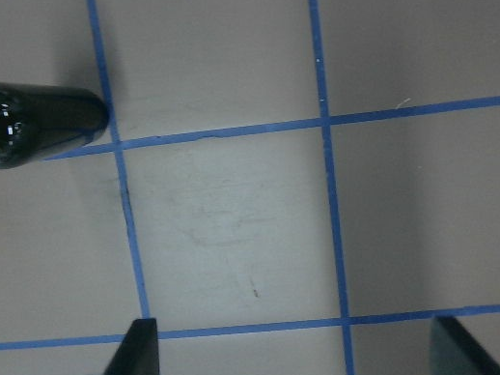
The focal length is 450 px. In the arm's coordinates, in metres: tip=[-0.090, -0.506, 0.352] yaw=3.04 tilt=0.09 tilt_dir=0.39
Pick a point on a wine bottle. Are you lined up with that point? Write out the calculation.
Wine bottle: pixel (6, 126)
Spot straight below the gripper: (291, 171)
Offset right in the picture ≈ -0.228 m
Offset up in the picture ≈ 0.062 m
Picture right, in the arm's axes = (cos(yaw), sin(yaw)) = (cos(3.04), sin(3.04)) = (-0.995, 0.101)
Picture up, in the arm's axes = (-sin(yaw), cos(yaw)) = (-0.101, -0.995)
Move = offset right × picture right + offset up × picture up = -0.228 × (-0.995, 0.101) + 0.062 × (-0.101, -0.995) = (0.221, -0.085) m
New position = tip + move = (-0.090, -0.506) + (0.221, -0.085) = (0.131, -0.591) m
Distance to move = √(0.221² + (-0.085)²) = 0.237 m
Lined up (within 0.02 m)? 0.237 ≥ 0.02, so no
